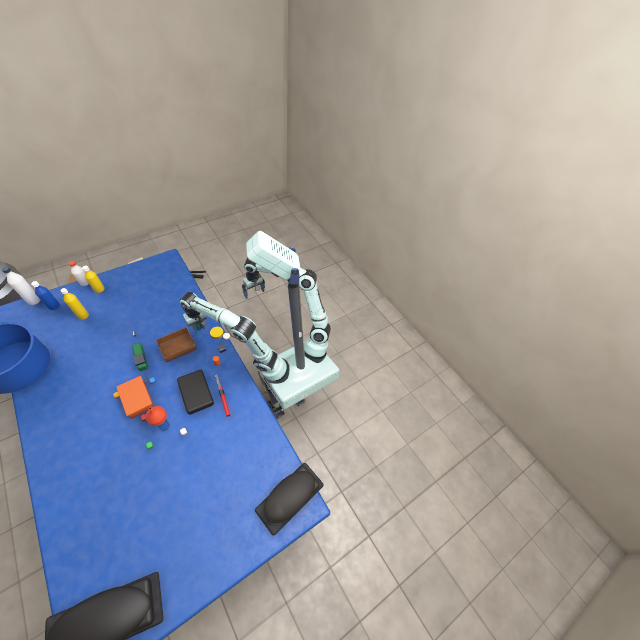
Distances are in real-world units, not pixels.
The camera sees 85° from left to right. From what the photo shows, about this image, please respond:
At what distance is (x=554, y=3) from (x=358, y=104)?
4.639 ft

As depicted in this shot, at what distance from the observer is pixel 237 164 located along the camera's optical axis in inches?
143.93

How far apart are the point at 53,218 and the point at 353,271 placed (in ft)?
9.00

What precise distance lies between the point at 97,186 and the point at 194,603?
3.19 metres

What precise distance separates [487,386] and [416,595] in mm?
1483

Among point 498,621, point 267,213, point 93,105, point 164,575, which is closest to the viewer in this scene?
point 164,575

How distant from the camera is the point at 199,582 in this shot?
142.3cm

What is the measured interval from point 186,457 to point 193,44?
3000mm

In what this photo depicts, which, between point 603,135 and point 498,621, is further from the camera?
point 498,621

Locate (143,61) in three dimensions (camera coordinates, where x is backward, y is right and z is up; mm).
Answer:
(-2620, -1321, 1935)

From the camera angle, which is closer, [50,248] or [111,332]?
[111,332]

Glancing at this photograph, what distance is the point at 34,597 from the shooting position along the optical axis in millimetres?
1922

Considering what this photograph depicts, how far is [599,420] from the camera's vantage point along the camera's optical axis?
2.06 m

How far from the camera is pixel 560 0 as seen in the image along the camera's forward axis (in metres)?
1.45

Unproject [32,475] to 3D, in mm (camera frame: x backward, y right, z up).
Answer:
(-1596, -1311, -709)

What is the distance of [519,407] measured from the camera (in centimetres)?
253.5

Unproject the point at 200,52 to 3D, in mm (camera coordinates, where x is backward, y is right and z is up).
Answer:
(-2777, -948, 2122)

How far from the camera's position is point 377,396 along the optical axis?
2.79m

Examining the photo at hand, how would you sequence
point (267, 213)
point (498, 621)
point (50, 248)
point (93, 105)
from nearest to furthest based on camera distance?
1. point (498, 621)
2. point (93, 105)
3. point (50, 248)
4. point (267, 213)

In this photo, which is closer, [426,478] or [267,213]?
[426,478]

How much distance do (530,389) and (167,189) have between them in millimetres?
3570

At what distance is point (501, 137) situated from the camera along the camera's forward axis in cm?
187.0

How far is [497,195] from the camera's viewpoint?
6.631ft
